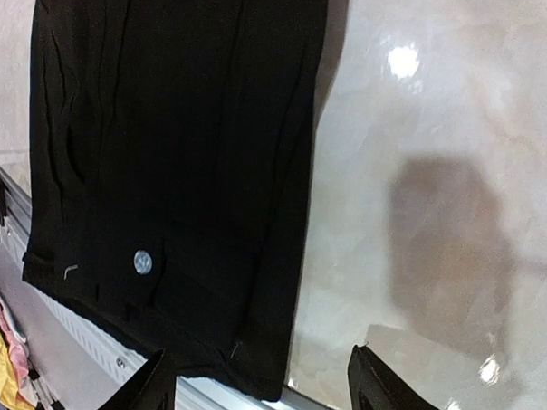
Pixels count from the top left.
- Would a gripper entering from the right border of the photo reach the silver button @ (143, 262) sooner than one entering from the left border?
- no
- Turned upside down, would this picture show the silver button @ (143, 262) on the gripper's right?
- yes
